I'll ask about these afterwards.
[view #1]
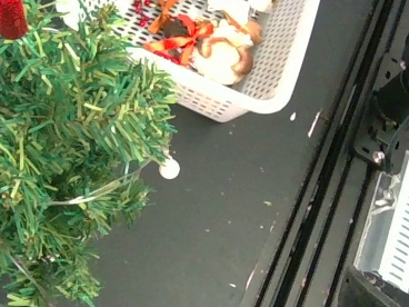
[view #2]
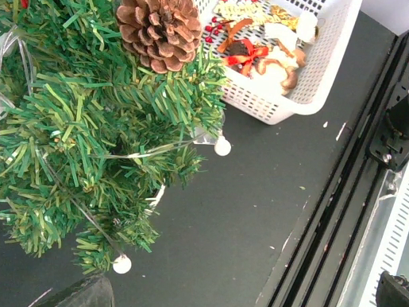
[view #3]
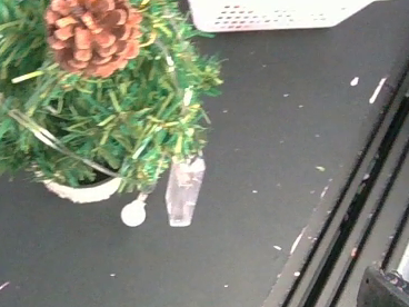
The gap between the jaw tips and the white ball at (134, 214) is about thirty-five centimetres.
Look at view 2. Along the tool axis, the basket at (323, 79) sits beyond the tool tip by thirty-eight centimetres.
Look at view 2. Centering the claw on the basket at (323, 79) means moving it ten centimetres right and two centimetres up.
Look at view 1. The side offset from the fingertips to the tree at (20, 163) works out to seven centimetres left.
